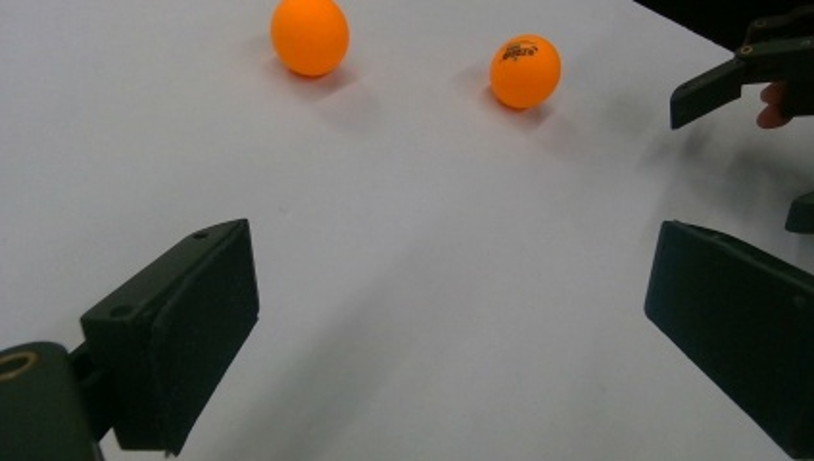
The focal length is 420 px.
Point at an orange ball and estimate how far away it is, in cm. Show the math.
Pixel: (310, 24)
Endpoints: (271, 38), (348, 38)
Size in the image = 348 - 271 = 77 px
Actual size ≈ 3.8 cm
Depth = focal length * actual size / size in the image = 420 * 3.8 / 77 = 20.7 cm
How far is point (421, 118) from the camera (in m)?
0.230
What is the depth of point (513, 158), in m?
0.229
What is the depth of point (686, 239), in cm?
8.5
